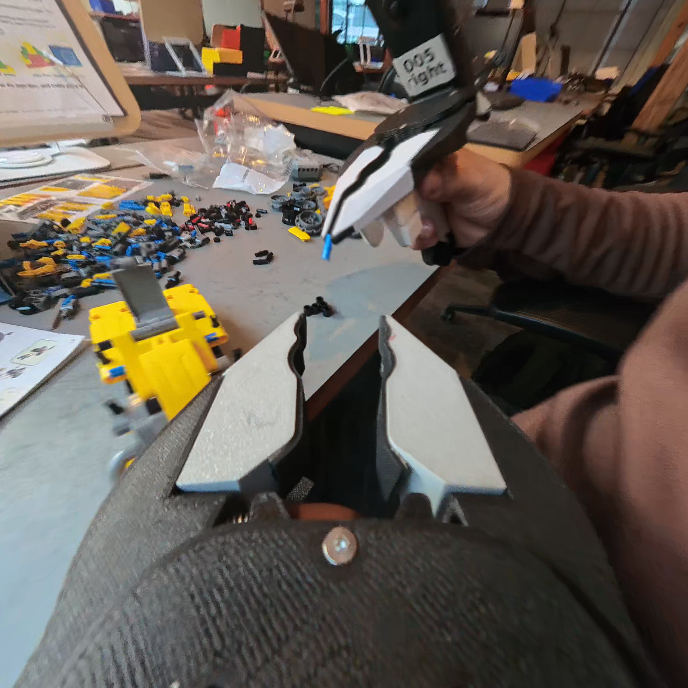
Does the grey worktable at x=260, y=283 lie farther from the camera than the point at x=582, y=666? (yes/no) yes
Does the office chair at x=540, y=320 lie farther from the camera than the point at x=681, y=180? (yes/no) no
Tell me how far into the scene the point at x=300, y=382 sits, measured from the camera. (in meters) around 0.095 meters
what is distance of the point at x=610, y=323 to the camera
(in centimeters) around 28.0 centimeters
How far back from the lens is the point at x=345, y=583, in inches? around 1.8 inches
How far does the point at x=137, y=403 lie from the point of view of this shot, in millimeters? around 149 millimeters
